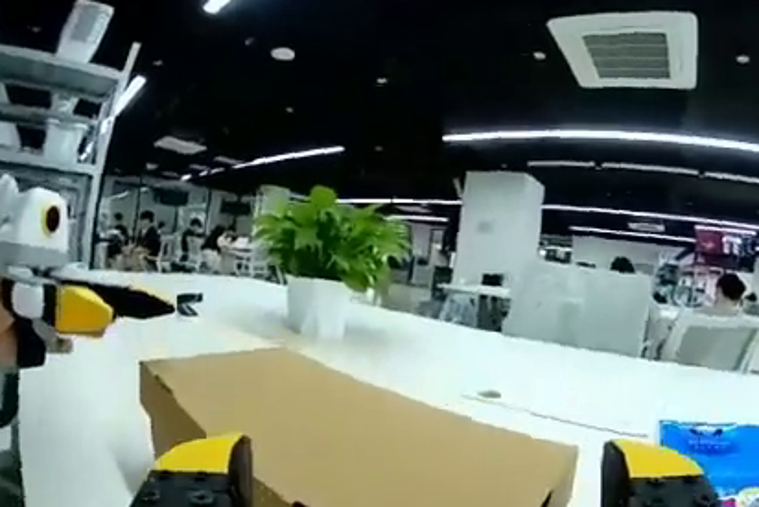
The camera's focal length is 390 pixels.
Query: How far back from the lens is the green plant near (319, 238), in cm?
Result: 80.7 cm from the camera.
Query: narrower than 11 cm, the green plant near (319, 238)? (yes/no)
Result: no
